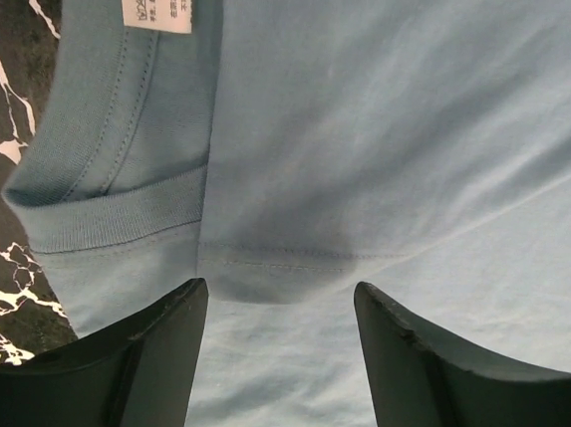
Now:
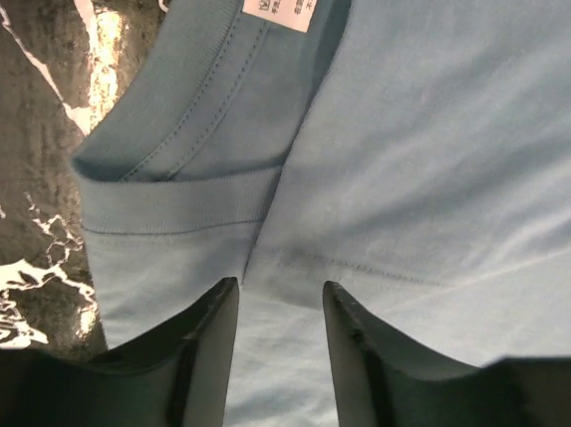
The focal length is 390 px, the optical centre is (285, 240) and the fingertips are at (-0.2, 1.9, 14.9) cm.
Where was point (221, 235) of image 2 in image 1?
[166, 239]
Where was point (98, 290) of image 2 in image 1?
[64, 306]
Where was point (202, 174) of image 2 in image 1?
[133, 184]
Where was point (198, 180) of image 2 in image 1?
[131, 190]
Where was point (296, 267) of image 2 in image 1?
[244, 261]
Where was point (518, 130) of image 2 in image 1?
[441, 88]
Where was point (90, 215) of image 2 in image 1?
[35, 239]
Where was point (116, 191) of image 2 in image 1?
[54, 213]
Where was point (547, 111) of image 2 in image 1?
[466, 63]
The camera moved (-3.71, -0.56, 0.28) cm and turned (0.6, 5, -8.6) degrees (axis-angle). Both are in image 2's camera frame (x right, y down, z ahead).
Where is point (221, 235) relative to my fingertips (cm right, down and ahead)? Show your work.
In image 1: (166, 239)
Lens distortion: small
Corrected for the turn = (166, 239) rotated by (-0.6, -5, 8.6) degrees = (129, 222)
Disparity in x = 129 − 221 = -92 px
Pixels from centre = 129 − 285 = -156 px
Depth = (focal length × move right − pixels from centre × move ahead) ÷ disparity = (390 × (-3.71) − (-156) × 0.28) ÷ (-92) = (-1446.9 − (-43.68)) ÷ (-92) = -1403.22 ÷ (-92) = 15.3 cm
Right of the camera = (x − centre x) × depth ÷ focal length = (221 − 285) × 15.3 ÷ 390 = -2.5 cm
Down from the camera = (y − centre y) × depth ÷ focal length = (235 − 240) × 15.3 ÷ 390 = -0.2 cm
Offset = (right, down, depth) − fingertips = (-2.5, -0.2, 15.3) − (-0.2, 1.9, 14.9) = (-2.3, -2.1, 0.4) cm
Between the fingers? no
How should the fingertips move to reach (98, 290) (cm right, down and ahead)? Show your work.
In image 1: (64, 306)
Lens distortion: small
Corrected for the turn = (64, 306) rotated by (-0.6, -5, 8.6) degrees = (8, 276)
Disparity in x = 8 − 98 = -90 px
Pixels from centre = 8 − 285 = -277 px
Depth = (focal length × move right − pixels from centre × move ahead) ÷ disparity = (390 × (-3.71) − (-277) × 0.28) ÷ (-90) = (-1446.9 − (-77.56)) ÷ (-90) = -1369.34 ÷ (-90) = 15.2 cm
Right of the camera = (x − centre x) × depth ÷ focal length = (98 − 285) × 15.2 ÷ 390 = -7.3 cm
Down from the camera = (y − centre y) × depth ÷ focal length = (290 − 240) × 15.2 ÷ 390 = 1.9 cm
Offset = (right, down, depth) − fingertips = (-7.3, 1.9, 15.2) − (-0.2, 1.9, 14.9) = (-7.1, 0.0, 0.3) cm
Between the fingers? no
